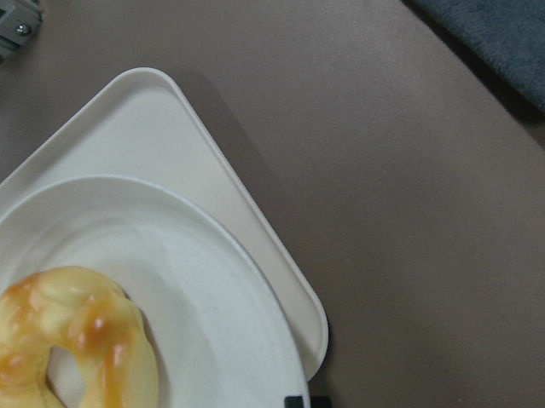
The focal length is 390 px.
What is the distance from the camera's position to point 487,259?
0.197 meters

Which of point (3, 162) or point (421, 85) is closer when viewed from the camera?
point (421, 85)

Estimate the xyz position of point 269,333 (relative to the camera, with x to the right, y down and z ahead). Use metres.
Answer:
(-0.001, 0.058, 0.177)

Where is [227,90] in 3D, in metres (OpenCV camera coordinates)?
(-0.028, -0.071, 0.246)

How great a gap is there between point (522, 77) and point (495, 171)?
4.5 cm

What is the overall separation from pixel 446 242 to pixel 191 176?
0.152 m

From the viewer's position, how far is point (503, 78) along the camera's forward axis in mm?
189

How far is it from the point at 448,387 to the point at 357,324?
0.053m

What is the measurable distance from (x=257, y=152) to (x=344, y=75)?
0.220 ft

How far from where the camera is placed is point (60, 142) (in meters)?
0.277

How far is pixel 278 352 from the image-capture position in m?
0.173

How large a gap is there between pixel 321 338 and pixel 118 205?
0.130 meters

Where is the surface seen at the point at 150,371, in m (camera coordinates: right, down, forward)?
(-0.059, 0.082, 0.192)

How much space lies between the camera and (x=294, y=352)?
0.546 ft

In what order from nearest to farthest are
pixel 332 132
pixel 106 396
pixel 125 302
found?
1. pixel 106 396
2. pixel 125 302
3. pixel 332 132

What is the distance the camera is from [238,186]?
231mm

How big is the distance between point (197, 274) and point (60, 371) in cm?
9.7

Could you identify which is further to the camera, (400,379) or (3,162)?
(3,162)

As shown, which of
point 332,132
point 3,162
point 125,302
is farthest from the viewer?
point 3,162

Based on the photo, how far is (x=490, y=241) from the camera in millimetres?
197

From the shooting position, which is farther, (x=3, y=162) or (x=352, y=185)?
(x=3, y=162)

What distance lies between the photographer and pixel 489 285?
0.196 m

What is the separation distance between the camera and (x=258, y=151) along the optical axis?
0.237 meters
